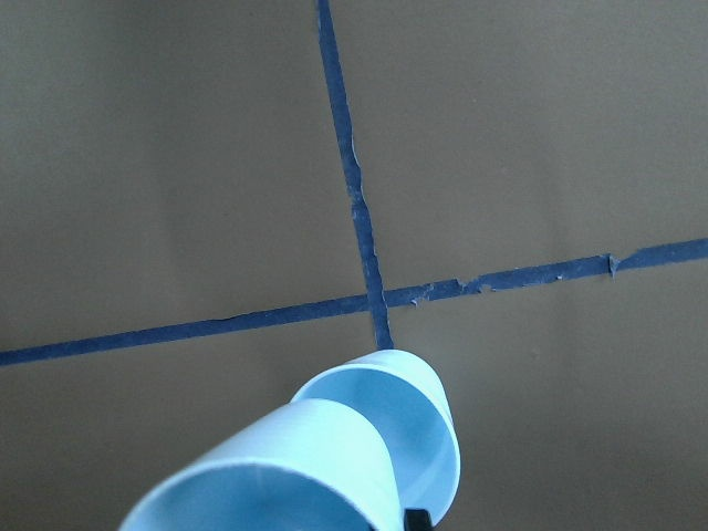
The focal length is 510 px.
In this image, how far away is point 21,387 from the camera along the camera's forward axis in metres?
0.352

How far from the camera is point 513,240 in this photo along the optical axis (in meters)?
0.273

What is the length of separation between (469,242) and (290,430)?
167 millimetres

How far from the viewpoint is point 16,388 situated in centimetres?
35.3

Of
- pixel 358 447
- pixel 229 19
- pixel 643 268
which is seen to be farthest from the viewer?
pixel 229 19

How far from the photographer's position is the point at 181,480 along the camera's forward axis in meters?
0.151

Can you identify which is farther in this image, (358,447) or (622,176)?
(622,176)

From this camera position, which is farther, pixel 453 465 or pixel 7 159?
pixel 7 159

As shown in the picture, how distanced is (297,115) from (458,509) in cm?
24.2

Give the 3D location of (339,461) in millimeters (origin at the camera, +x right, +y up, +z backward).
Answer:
(-4, -53, -137)

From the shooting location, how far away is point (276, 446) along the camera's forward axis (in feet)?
0.445

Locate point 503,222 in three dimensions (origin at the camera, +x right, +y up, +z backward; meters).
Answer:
(0.079, 0.022, -0.274)

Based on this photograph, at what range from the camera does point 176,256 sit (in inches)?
12.62

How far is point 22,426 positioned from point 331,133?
29.3 cm

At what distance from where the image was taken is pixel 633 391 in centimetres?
26.2

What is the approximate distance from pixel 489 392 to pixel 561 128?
0.475 ft

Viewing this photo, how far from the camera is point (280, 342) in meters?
0.306
